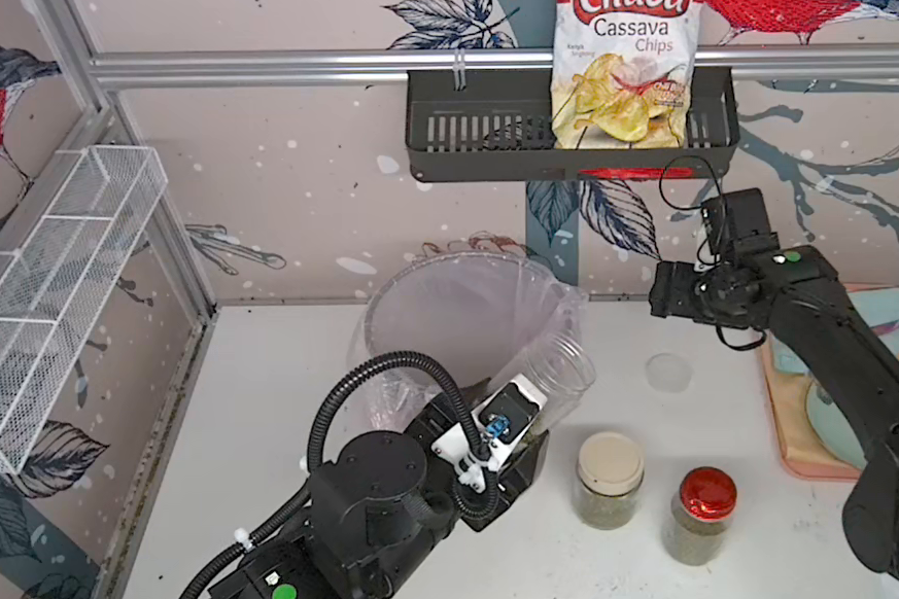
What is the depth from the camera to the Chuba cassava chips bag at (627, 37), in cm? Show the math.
Opposite edges: (555, 37), (699, 37)
Actual span ≈ 16.9 cm
Span in pixels = 699 - 555 = 144 px
Focal length ≈ 750 px
Distance from the camera = focal length * actual span / span in pixels = 750 * 16.9 / 144 = 88.0 cm
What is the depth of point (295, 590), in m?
0.48
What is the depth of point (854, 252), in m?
1.23
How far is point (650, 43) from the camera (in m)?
0.87
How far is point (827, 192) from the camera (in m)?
1.14
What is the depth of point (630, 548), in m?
0.96
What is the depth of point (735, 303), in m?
0.74
